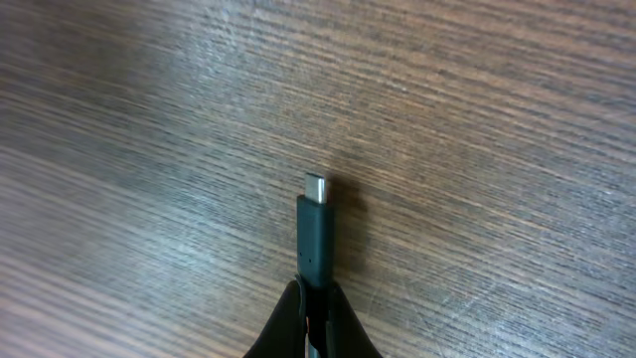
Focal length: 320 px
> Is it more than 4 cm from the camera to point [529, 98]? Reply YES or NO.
YES
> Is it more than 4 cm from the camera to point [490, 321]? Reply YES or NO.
YES
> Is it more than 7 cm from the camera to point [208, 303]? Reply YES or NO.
YES
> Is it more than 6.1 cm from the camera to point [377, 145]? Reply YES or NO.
YES
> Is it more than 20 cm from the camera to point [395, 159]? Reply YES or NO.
NO
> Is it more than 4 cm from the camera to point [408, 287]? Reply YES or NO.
YES
